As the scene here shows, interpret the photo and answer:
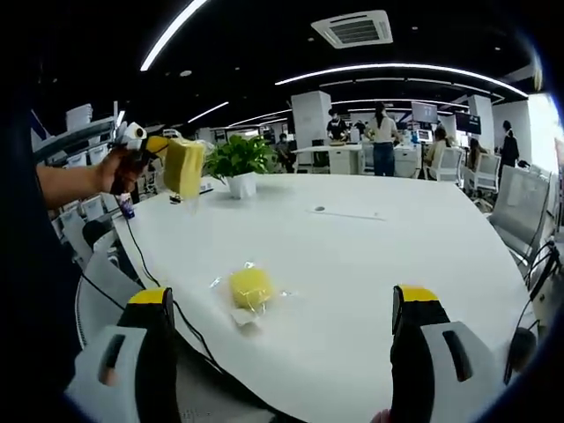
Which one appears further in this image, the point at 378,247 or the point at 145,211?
the point at 145,211

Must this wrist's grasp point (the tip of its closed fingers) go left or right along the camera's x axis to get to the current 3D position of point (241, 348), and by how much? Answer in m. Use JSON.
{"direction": "left", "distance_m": 0.075}

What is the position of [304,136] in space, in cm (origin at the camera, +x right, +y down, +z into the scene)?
(62.9, -216.4, 521.7)

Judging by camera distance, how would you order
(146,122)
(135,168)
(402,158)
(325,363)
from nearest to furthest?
(325,363), (135,168), (402,158), (146,122)

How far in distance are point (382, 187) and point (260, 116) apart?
5423 millimetres

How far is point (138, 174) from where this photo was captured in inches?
12.26

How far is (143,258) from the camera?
477 mm

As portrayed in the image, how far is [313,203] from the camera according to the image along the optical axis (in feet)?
2.659

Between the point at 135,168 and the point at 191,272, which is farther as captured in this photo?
the point at 191,272

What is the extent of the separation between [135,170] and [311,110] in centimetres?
543.4

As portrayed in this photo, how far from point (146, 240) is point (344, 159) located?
3.128 metres

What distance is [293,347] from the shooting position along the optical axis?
0.215 meters

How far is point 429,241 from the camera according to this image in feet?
1.282

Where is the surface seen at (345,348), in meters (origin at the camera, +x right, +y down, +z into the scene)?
(0.088, 0.199, 0.198)

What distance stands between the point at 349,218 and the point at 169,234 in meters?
0.694

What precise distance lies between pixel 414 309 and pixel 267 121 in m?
6.179

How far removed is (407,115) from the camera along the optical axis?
5001 mm

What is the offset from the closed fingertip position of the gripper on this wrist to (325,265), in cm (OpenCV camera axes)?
(8.4, 7.3, 26.9)

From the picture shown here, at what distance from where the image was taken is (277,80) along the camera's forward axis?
11.827 ft

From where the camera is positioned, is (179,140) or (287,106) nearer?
(179,140)

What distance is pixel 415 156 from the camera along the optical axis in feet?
7.887

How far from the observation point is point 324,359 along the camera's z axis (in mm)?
186

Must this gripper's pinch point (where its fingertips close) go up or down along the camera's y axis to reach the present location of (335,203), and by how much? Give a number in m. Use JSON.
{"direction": "up", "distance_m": 0.080}

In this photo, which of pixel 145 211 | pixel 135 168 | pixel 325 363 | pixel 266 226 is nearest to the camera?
pixel 325 363

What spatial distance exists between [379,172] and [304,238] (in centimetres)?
247.2

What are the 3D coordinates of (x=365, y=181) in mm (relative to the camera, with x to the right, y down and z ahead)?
(516, -175, 1084)

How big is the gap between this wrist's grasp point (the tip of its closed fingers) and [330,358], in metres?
0.170
